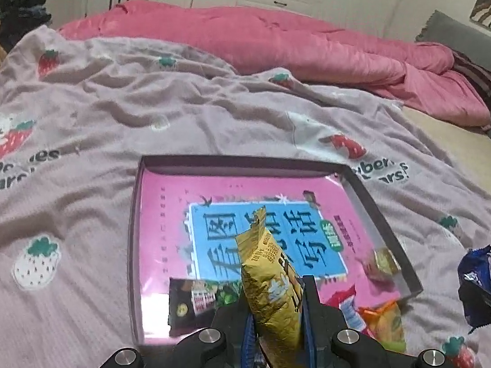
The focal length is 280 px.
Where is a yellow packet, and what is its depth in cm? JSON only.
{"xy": [274, 291], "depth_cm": 9.1}
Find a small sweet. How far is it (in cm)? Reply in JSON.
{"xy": [381, 267], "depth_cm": 30.4}
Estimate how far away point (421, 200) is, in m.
0.432
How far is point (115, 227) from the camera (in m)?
0.257
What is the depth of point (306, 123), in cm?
46.9
